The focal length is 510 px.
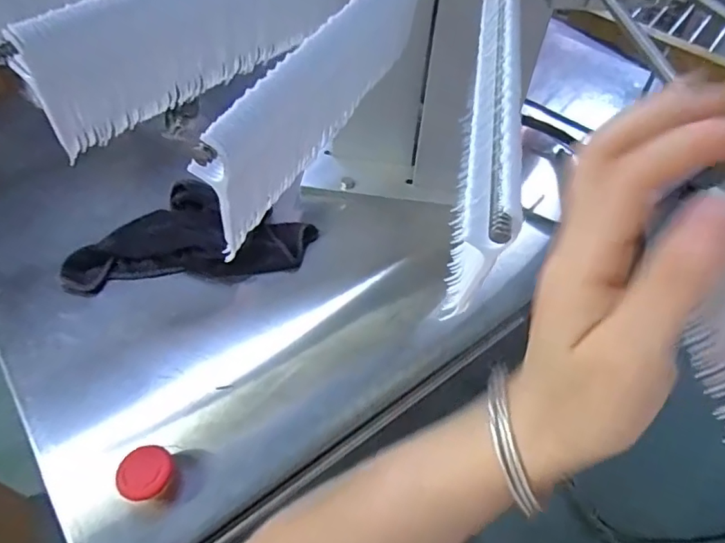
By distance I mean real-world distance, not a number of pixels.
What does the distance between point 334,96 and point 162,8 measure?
9.6cm

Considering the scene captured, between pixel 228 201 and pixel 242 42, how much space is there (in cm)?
15.2

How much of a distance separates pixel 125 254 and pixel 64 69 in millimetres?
308

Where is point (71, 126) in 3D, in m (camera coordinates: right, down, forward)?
(-0.142, -0.072, 0.260)

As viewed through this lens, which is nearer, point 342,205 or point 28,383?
point 28,383

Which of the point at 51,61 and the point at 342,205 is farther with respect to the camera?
the point at 342,205

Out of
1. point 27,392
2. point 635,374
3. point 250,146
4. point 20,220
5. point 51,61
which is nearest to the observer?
point 635,374

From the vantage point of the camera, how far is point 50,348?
468 millimetres

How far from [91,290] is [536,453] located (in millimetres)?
445

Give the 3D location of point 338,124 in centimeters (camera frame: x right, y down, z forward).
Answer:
(-1.3, -8.4, 28.9)

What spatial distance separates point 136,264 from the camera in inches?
20.56

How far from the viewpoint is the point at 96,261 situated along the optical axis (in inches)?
20.23

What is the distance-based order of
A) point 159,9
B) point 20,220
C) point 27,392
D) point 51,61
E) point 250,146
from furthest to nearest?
point 20,220, point 27,392, point 159,9, point 51,61, point 250,146

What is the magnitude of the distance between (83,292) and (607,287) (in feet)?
1.55

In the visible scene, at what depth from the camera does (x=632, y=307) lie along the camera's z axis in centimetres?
15.9

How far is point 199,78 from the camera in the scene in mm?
307

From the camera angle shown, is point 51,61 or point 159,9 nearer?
point 51,61

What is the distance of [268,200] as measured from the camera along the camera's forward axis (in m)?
0.25

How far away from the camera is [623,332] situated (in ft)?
0.52

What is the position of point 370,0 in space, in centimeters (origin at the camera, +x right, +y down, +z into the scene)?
(0.5, -14.4, 26.5)

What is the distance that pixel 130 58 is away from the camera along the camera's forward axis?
0.27 meters

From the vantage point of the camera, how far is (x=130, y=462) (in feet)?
1.28
